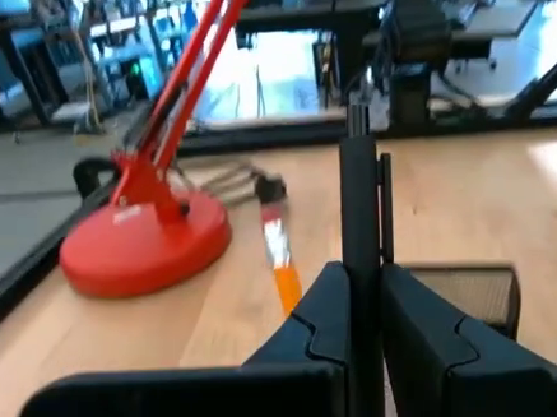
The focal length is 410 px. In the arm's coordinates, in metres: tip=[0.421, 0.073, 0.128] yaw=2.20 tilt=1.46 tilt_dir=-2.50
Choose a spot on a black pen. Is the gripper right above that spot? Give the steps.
Black pen: at (357, 189)
Spot straight below the gripper: (363, 277)
Error right in the picture ≈ 0.000 m
Error up in the picture ≈ 0.002 m
Picture right, in the arm's axes = (cos(yaw), sin(yaw)) = (cos(2.20), sin(2.20)) = (-0.589, 0.808)
Picture up, in the arm's axes = (-sin(yaw), cos(yaw)) = (-0.808, -0.589)
Move = error right · picture right + error up · picture up = 0.000 · (-0.589, 0.808) + 0.002 · (-0.808, -0.589) = (-0.002, -0.001) m
Goal = tip + move = (0.421, 0.073) + (-0.002, -0.001) = (0.419, 0.072) m
Distance to move = √((-0.002)² + (-0.001)²) = 0.002 m
Lined up (within 0.02 m)? 0.002 < 0.02, so yes
